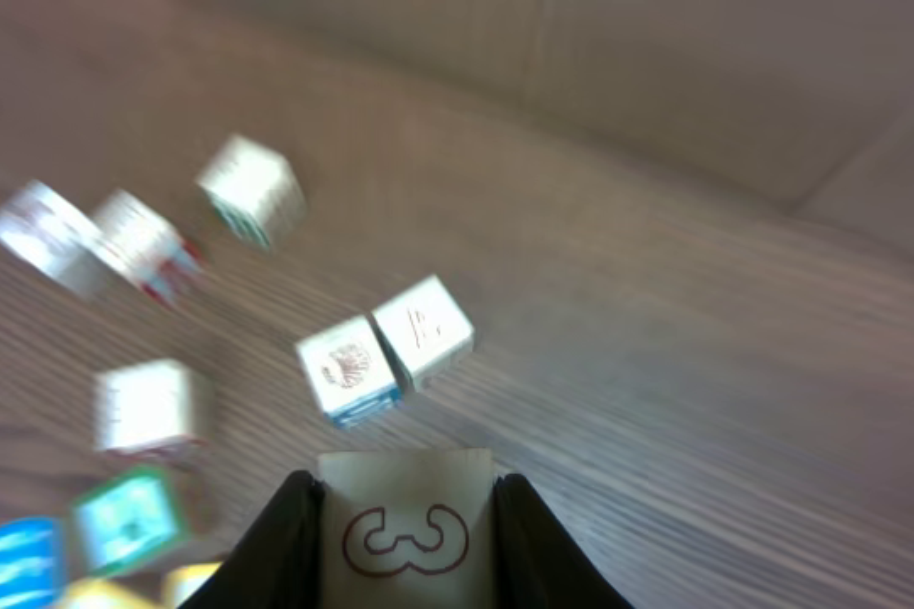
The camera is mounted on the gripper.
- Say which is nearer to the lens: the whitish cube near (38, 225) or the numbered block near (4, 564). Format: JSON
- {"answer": "numbered block"}
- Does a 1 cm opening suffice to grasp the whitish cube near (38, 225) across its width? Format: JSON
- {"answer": false}
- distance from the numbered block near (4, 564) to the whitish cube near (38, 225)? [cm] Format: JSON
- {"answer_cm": 13.9}
